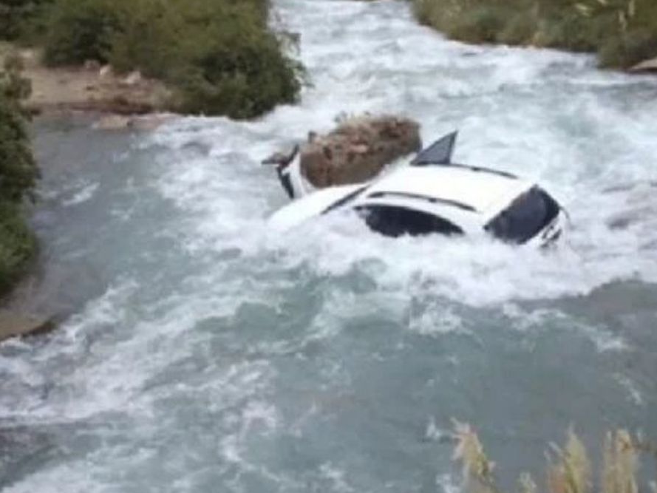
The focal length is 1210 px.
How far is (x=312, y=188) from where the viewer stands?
57.8 ft

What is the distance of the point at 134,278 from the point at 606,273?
221 inches

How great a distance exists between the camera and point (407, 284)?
44.8 feet

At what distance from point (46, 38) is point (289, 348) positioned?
17.0 m

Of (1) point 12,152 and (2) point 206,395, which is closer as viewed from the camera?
(2) point 206,395

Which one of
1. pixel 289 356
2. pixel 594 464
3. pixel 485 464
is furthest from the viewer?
pixel 289 356

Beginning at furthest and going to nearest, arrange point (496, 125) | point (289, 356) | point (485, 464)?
point (496, 125), point (289, 356), point (485, 464)

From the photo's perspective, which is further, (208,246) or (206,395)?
(208,246)

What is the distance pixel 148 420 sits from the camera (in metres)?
11.0

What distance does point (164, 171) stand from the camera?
64.2 ft

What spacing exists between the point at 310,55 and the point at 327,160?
14201 mm

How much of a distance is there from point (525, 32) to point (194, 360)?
22502 mm

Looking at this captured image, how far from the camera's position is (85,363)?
12261 millimetres

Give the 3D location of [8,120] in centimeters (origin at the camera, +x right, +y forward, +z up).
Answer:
(-431, 1632, 170)

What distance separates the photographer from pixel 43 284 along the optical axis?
47.6ft

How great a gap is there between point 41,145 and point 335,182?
636 cm

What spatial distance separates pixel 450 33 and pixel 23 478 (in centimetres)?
2589

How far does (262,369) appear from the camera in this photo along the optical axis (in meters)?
12.0

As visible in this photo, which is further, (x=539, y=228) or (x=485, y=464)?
(x=539, y=228)

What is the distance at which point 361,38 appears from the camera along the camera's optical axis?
113 feet

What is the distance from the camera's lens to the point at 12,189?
15.7 meters

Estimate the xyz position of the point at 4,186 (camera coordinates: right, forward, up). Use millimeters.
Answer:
(-4181, 15605, 772)

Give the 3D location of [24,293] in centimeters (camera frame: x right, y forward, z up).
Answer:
(-357, 1422, -55)
